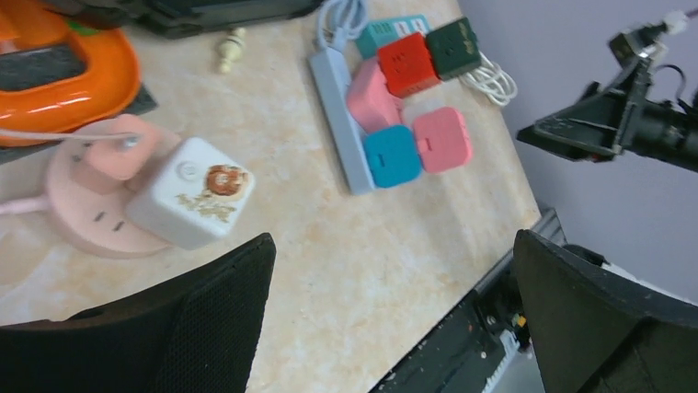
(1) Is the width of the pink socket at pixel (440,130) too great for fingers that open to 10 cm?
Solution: No.
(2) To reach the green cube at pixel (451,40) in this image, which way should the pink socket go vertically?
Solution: Up.
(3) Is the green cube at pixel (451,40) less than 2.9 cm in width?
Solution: No.
